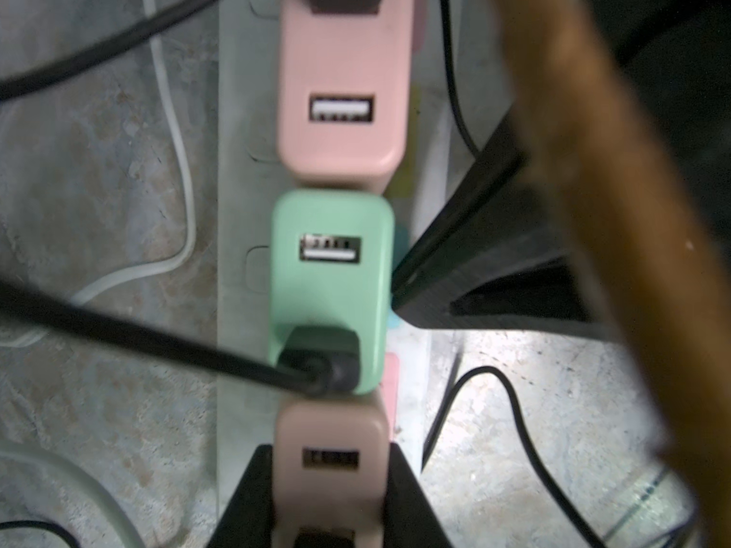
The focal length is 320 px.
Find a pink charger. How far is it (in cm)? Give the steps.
Position in the image: (330, 487)
Edge pixels: (271, 475), (387, 475)
Size in pixels = 387 − 271 = 116 px
Real size ≈ 2.5 cm
Depth = focal length × real size ÷ size in pixels = 320 × 2.5 ÷ 116 = 6.9 cm
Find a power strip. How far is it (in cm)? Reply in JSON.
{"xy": [232, 132], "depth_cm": 10.8}
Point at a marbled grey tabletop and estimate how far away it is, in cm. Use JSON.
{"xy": [70, 182], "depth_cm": 14.0}
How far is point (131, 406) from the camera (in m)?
0.152
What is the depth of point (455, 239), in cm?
7.9
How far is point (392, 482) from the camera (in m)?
0.071
